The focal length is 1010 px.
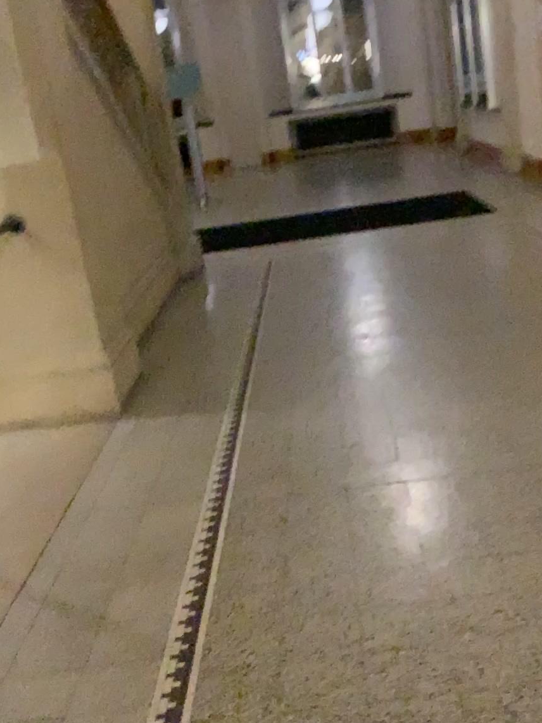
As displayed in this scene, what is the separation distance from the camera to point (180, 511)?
3.43 meters

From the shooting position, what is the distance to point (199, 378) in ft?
16.1

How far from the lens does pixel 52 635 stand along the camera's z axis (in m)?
2.74

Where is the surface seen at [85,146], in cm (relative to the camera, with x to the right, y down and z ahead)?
(-90, -105, 492)

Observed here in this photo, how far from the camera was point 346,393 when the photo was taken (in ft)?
14.3

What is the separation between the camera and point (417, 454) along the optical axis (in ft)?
11.7

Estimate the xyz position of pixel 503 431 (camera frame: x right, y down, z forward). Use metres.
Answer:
(0.85, 0.25, 3.66)

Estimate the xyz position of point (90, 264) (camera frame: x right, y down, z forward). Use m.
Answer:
(-0.81, -0.44, 4.57)

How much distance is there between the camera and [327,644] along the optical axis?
8.17ft

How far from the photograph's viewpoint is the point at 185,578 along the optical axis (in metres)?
2.95

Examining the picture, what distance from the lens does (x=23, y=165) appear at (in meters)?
4.42

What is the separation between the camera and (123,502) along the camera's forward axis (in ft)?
11.8

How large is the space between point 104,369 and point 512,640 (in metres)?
2.70
